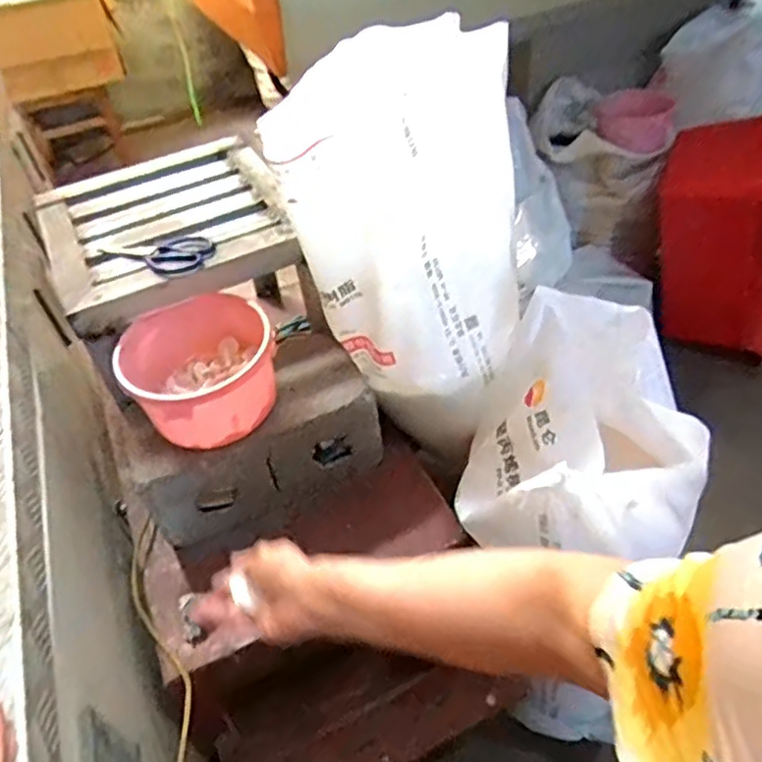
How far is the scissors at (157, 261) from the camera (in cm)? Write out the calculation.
Opposite edges: (108, 258), (214, 243)
True span parallel to the image plane ≈ 16.4 cm
Span in the image = √((214 − 108)² + (258 − 243)²) = 107 px
Focal length ≈ 650 px
Depth = focal length × true span / span in the image = 650 × 16.4 / 107 = 99.6 cm
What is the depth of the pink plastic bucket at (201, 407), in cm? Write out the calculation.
Opposite edges: (113, 371), (275, 372)
True span parallel to the image plane ≈ 24.2 cm
Span in the image = √((275 − 113)² + (372 − 371)²) = 162 px
Depth = focal length × true span / span in the image = 650 × 24.2 / 162 = 97.1 cm
